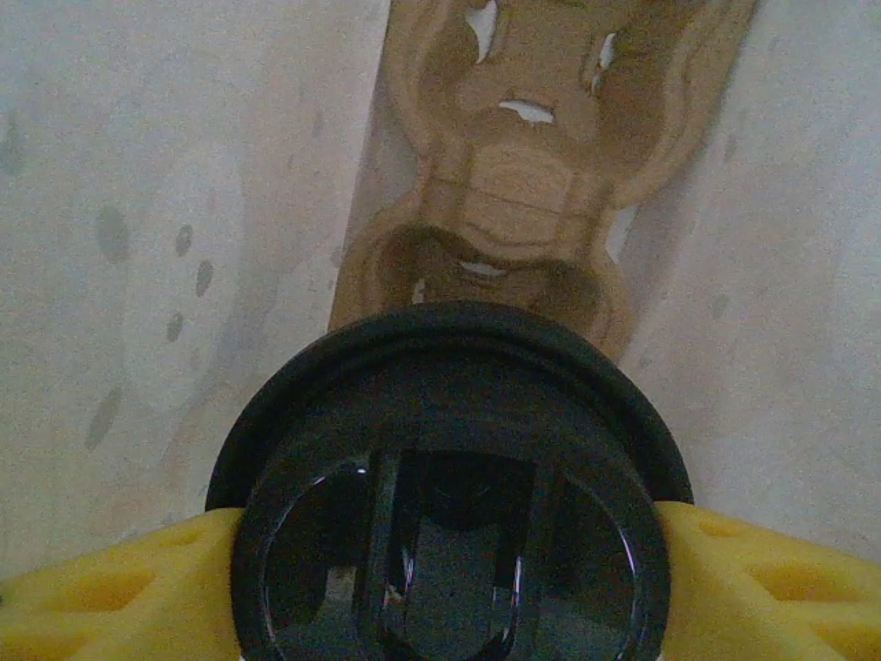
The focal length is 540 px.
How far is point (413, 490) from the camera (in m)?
0.079
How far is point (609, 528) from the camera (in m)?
0.079
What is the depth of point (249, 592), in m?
0.079
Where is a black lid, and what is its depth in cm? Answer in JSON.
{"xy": [448, 474], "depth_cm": 7.9}
